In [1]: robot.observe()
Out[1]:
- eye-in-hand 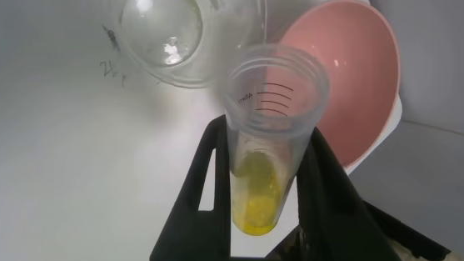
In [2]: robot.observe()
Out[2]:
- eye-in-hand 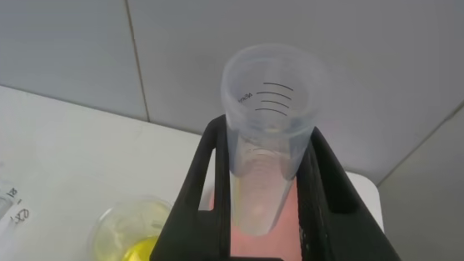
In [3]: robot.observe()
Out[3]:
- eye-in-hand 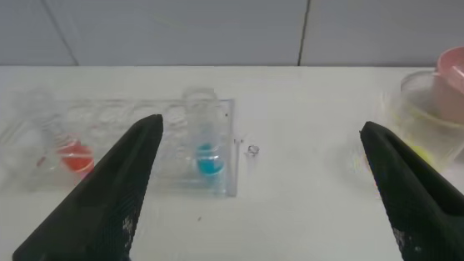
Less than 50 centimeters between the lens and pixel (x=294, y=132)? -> yes
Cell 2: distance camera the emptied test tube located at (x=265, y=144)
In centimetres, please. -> about 9.5 centimeters
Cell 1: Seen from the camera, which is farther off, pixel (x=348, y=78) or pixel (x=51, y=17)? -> pixel (x=348, y=78)
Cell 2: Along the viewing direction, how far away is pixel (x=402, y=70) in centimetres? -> about 29.4 centimeters
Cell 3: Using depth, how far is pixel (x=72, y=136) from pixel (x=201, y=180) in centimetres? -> about 14.1 centimeters
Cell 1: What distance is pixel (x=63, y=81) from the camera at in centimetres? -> about 21.1 centimeters
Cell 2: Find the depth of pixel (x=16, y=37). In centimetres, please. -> about 38.2 centimeters
